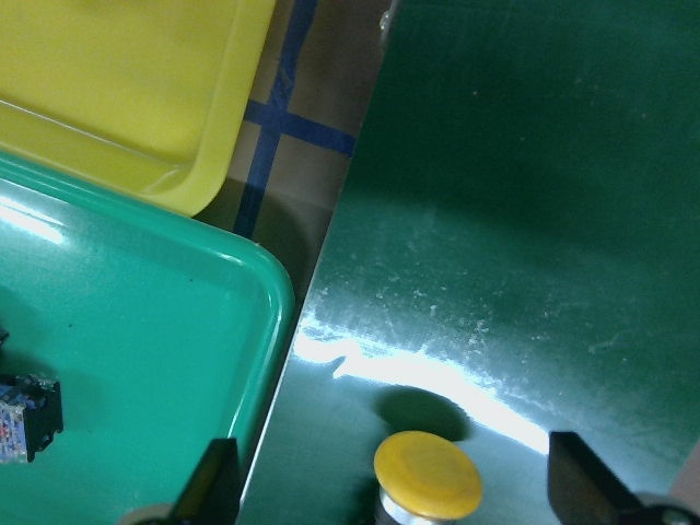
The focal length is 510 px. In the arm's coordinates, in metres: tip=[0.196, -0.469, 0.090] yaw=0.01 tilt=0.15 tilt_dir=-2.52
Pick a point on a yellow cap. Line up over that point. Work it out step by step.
Yellow cap: at (429, 474)
Going straight down, the gripper lands at: (394, 401)
Offset right in the image ≈ 0.013 m
Offset up in the image ≈ -0.018 m
Image right, in the arm's axes = (cos(yaw), sin(yaw)) = (cos(0.01), sin(0.01)) = (1.000, 0.010)
Image up, in the arm's axes = (-sin(yaw), cos(yaw)) = (-0.010, 1.000)
Move = offset right * image right + offset up * image up = 0.013 * (1.000, 0.010) + (-0.018) * (-0.010, 1.000) = (0.013, -0.018) m
Target = tip + move = (0.196, -0.469) + (0.013, -0.018) = (0.209, -0.487) m
Length of the move = sqrt(0.013^2 + (-0.018)^2) = 0.022 m
Lined up before the move (within 0.02 m)? 0.022 >= 0.02, so no
